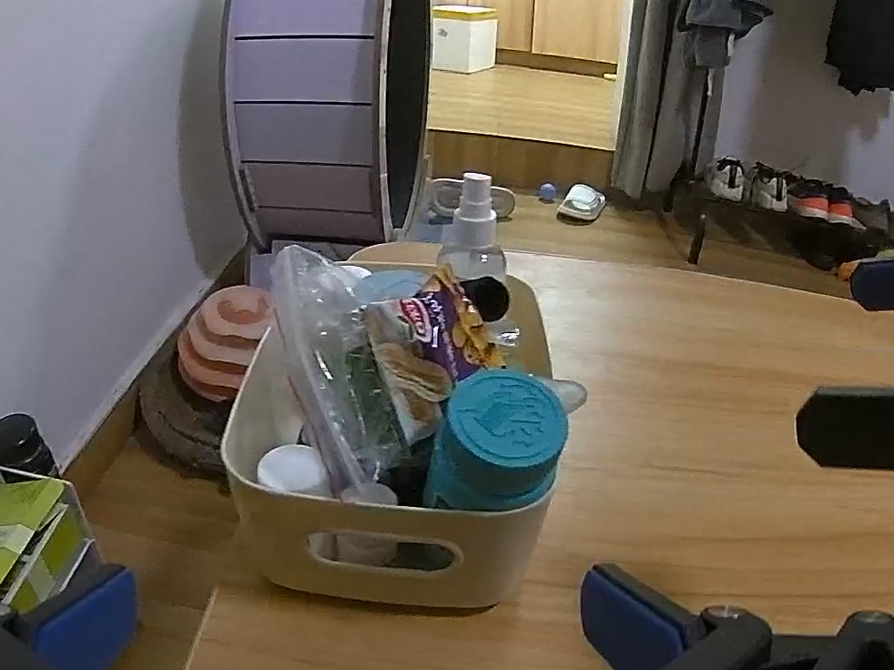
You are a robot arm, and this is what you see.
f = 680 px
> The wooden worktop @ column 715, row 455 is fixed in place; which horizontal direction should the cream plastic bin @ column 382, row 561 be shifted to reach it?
Right.
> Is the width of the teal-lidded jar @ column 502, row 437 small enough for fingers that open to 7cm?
Yes.
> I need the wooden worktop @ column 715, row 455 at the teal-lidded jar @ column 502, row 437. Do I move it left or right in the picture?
Left.
